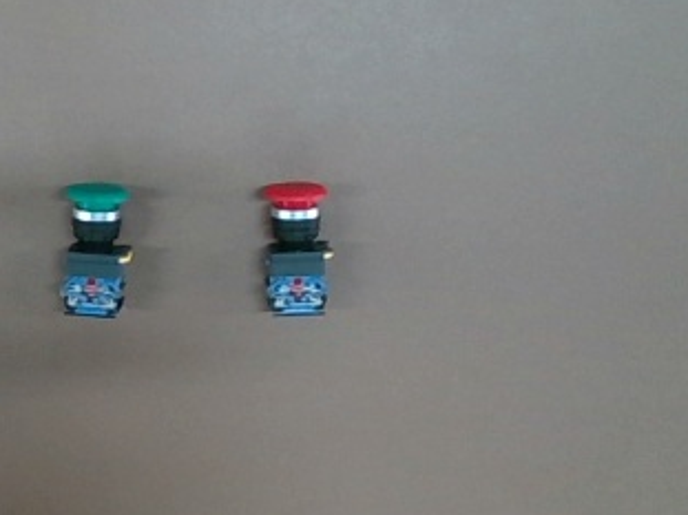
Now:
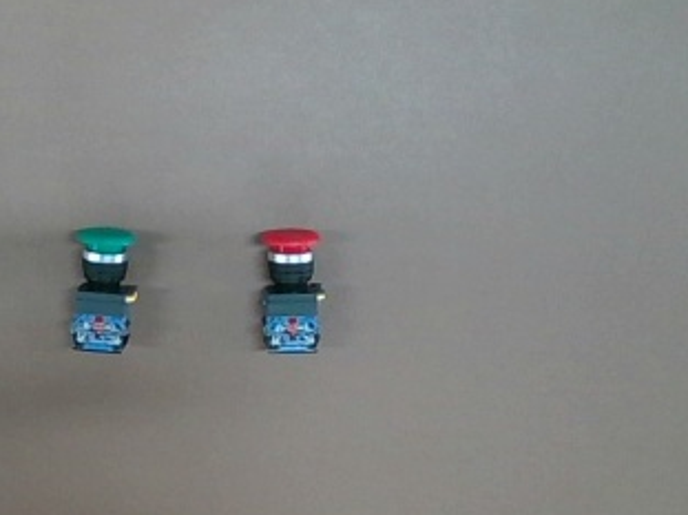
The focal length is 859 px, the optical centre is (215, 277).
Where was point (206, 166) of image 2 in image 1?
[204, 116]
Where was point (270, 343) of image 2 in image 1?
[274, 305]
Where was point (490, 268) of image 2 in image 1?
[509, 223]
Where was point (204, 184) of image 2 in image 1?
[202, 135]
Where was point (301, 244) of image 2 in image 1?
[307, 199]
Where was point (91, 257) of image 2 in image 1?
[82, 215]
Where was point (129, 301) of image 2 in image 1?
[123, 262]
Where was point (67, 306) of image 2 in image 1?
[57, 267]
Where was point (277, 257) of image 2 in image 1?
[281, 213]
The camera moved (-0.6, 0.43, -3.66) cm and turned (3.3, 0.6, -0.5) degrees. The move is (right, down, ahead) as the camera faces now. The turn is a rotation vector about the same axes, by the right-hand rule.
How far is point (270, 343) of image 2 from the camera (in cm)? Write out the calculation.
In image 1: (274, 305)
Lens distortion: small
With the camera's turn undone = (274, 305) rotated by (-3.3, -0.6, 0.5) degrees = (265, 355)
Shift in y = 355 - 343 = 12 px
Pixels from centre = 355 - 277 = 78 px
Depth = (focal length · move down - pixels from centre · move ahead) / shift = (859 · 0.43 - 78 · (-3.66)) / 12 = (369.37 - (-285.48)) / 12 = 654.85 / 12 = 54.6 cm
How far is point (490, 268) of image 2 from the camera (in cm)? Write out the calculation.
In image 1: (509, 223)
Lens distortion: small
With the camera's turn undone = (509, 223) rotated by (-3.3, -0.6, 0.5) degrees = (499, 275)
Shift in x = 499 - 490 = 9 px, too small to triangulate
Depth ≈ 57.3 cm
